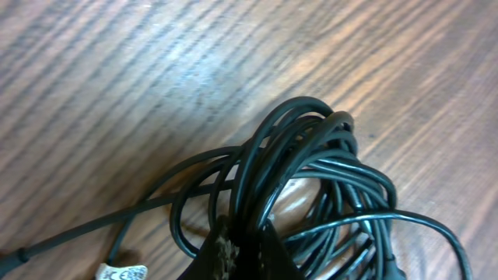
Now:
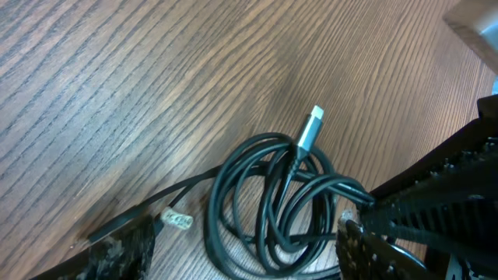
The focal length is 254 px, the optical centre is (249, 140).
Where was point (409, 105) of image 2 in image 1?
out of view
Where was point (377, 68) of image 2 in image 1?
out of view
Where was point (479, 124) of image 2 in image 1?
moved
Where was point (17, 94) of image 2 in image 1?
out of view
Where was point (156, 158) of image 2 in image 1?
[365, 47]
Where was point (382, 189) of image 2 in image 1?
moved
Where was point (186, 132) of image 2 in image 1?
[402, 23]
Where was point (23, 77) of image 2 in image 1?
out of view
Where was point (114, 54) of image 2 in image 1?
out of view
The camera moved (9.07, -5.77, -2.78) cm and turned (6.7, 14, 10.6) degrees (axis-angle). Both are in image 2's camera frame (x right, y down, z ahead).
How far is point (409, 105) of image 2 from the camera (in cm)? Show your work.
Match in image 1: out of view, so can't triangulate
Depth ≈ 35.2 cm
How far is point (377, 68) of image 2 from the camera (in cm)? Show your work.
Match in image 1: out of view, so can't triangulate
Depth ≈ 32.9 cm
